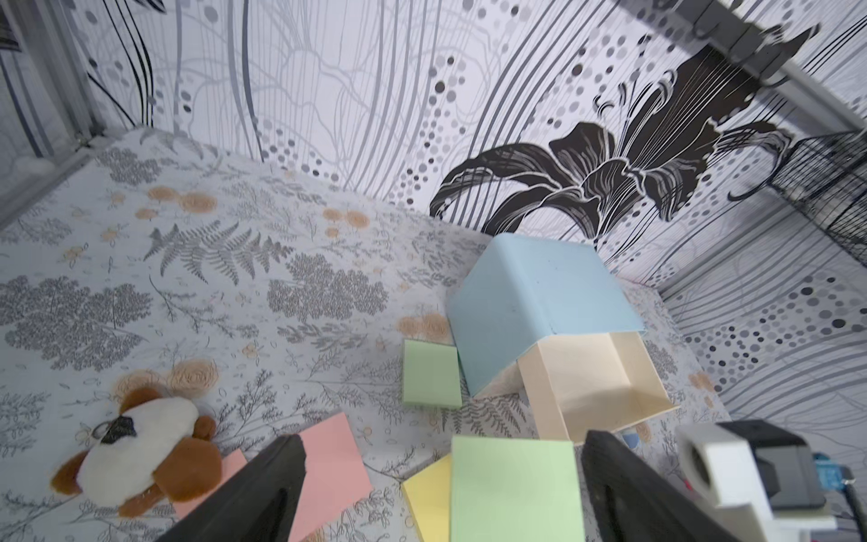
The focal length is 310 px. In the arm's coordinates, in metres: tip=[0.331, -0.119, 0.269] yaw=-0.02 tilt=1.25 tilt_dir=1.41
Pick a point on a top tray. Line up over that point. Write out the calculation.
Top tray: at (595, 376)
Going straight down, the gripper lands at: (325, 532)
Offset right in the image ~ 0.252 m
Offset up in the image ~ 0.129 m
Image right, in the arm's axes = (cos(yaw), sin(yaw)) = (cos(-0.02), sin(-0.02)) = (1.000, -0.020)
Image up, in the arm's axes = (-sin(yaw), cos(yaw)) = (0.020, 1.000)
Move = offset right * image right + offset up * image up = 0.252 * (1.000, -0.020) + 0.129 * (0.020, 1.000) = (0.255, 0.124) m
Goal = tip + move = (0.331, -0.119) + (0.255, 0.124) = (0.586, 0.005) m
Length of the move = sqrt(0.255**2 + 0.124**2) = 0.284 m
Lined up before the move (within 0.02 m)? 0.284 >= 0.02, so no
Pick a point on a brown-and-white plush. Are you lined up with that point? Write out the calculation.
Brown-and-white plush: at (141, 450)
Going straight down, the gripper lands at: (325, 532)
Offset right in the image ~ -0.151 m
Offset up in the image ~ 0.038 m
Image right, in the arm's axes = (cos(yaw), sin(yaw)) = (cos(-0.02), sin(-0.02)) = (1.000, -0.020)
Image up, in the arm's axes = (-sin(yaw), cos(yaw)) = (0.020, 1.000)
Move = offset right * image right + offset up * image up = -0.151 * (1.000, -0.020) + 0.038 * (0.020, 1.000) = (-0.150, 0.041) m
Goal = tip + move = (0.331, -0.119) + (-0.150, 0.041) = (0.181, -0.078) m
Length of the move = sqrt((-0.150)**2 + 0.041**2) = 0.156 m
Lined up (within 0.02 m)? 0.156 >= 0.02, so no
